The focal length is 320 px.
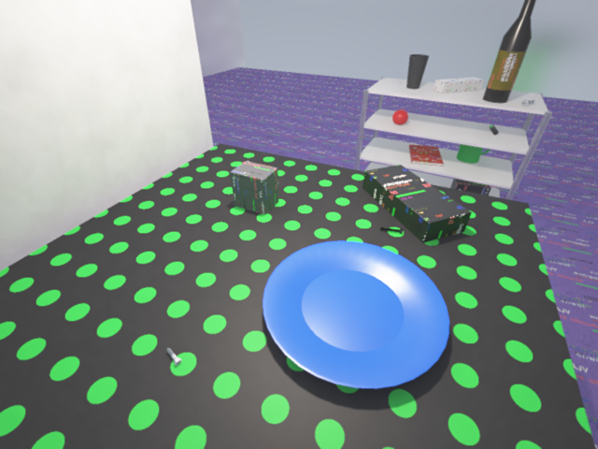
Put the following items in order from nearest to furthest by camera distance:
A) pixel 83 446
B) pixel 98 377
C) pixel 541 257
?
pixel 83 446
pixel 98 377
pixel 541 257

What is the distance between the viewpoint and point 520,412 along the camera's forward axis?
298mm

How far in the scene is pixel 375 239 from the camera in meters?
0.507

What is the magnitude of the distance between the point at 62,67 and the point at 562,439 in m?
0.762

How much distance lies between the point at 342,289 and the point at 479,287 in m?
0.187

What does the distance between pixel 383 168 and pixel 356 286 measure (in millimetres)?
297

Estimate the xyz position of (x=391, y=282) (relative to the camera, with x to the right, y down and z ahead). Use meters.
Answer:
(0.125, 0.077, 0.424)

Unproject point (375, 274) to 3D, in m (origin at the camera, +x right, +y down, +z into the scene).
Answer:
(0.106, 0.069, 0.437)

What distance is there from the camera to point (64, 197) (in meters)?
0.533

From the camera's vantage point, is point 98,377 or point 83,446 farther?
point 98,377

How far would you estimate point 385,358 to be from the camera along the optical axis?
1.084ft

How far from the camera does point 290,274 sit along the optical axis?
42.4cm

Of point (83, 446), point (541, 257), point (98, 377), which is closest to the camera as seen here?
point (83, 446)

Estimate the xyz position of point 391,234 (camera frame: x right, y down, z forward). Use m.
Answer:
(0.153, 0.016, 0.519)

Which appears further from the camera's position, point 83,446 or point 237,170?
point 237,170

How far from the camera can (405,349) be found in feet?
1.111

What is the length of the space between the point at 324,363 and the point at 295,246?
204 mm

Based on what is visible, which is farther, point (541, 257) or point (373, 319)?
point (541, 257)

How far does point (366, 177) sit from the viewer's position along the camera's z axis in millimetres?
618

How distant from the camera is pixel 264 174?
0.536 metres

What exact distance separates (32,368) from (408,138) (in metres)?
2.692

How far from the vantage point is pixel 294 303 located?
1.286 feet

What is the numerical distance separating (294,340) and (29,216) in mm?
461
